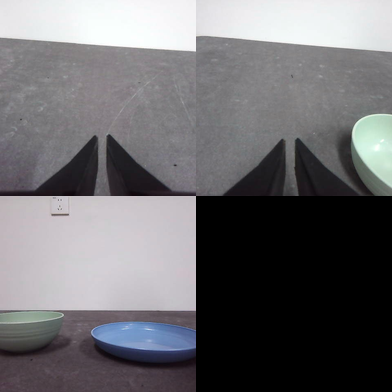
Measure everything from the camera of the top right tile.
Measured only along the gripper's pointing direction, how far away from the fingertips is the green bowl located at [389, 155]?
13.1 cm
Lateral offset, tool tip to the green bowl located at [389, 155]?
right by 14.7 cm
